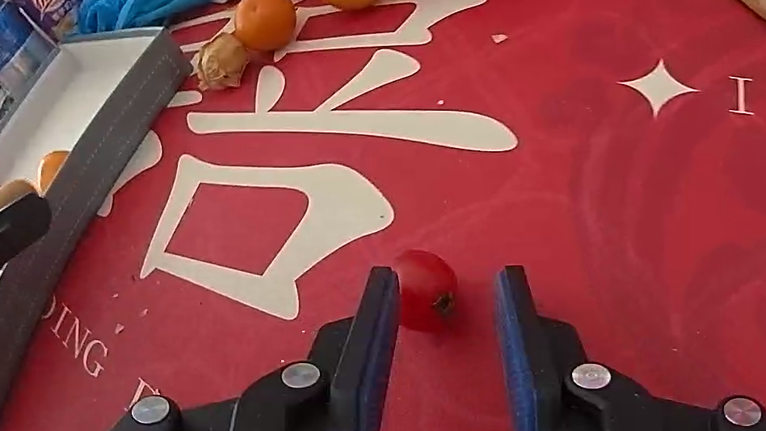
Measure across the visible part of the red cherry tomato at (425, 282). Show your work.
True size ≈ 2.3 cm
Edges: (420, 251), (433, 331)
Size in the image = √((433 - 420)² + (331 - 251)²) = 81 px
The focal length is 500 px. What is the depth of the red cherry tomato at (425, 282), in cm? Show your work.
Distance = focal length · true size / size in the image = 500 · 2.3 / 81 = 14.2 cm
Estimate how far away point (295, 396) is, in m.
0.070
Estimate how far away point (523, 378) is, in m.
0.076
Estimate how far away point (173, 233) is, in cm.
20.1
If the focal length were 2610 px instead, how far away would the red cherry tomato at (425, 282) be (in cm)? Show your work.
Distance = focal length · true size / size in the image = 2610 · 2.3 / 81 = 74.1 cm
